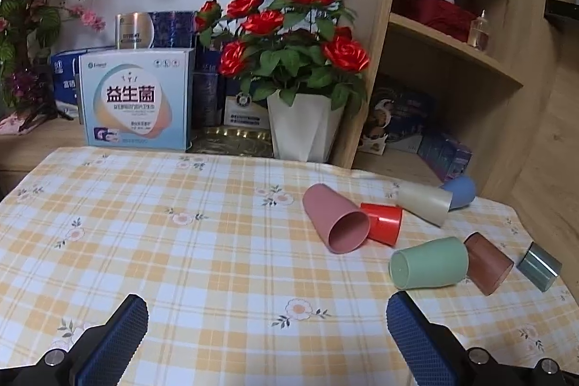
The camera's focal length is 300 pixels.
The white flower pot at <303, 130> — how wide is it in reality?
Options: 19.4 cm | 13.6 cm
13.6 cm
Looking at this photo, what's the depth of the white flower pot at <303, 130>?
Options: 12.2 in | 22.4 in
22.4 in
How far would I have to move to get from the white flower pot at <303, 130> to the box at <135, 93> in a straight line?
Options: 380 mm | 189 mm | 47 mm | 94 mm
380 mm
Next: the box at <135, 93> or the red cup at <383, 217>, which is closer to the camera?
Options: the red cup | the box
the red cup
